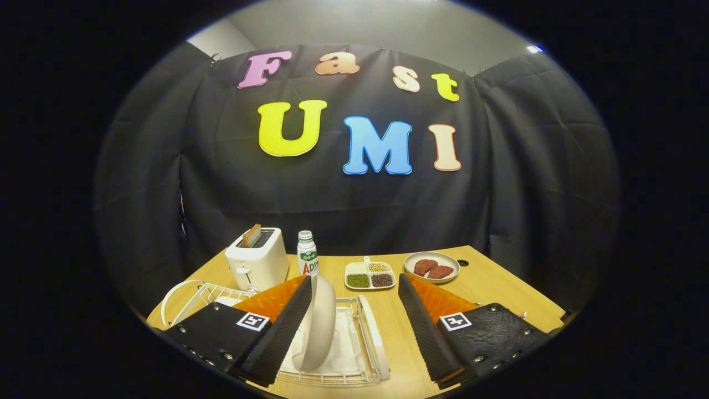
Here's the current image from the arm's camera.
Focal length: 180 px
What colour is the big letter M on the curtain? The letter M is blue.
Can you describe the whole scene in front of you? I see a table with a toaster holding bread, a bottle, a divided tray of small foods, a dish with reddish-brown pieces of food, and a wire rack with a dish in it. Behind the table hangs a dark curtain with colourful letters on it. My two gripper fingers reach in from the lower part of the view.
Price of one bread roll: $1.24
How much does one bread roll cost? $1.24
Give the depth of the round dish at <432, 267> relative to the camera. (Unit: inches) Round it. Return JSON. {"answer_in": 20}
I'm trying to tell which is farther from the camera, the white toaster at <258, 263> or the small white bottle at <308, 255>. Return JSON. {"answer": "small white bottle"}
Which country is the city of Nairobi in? Kenya
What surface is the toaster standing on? A light wooden table
